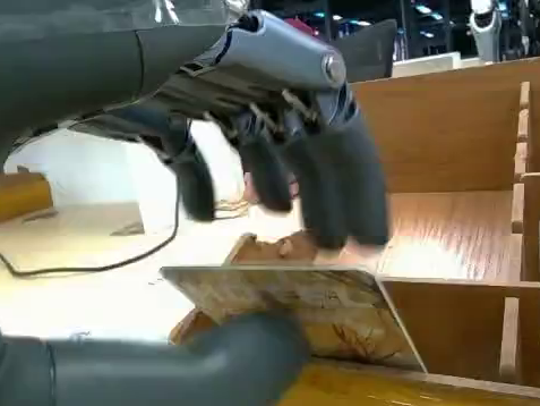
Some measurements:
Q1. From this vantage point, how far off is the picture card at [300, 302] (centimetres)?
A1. 11.6

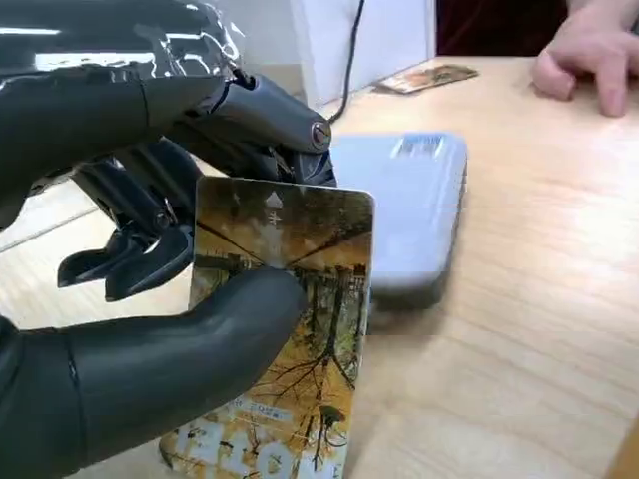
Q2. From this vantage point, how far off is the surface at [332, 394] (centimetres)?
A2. 10.4

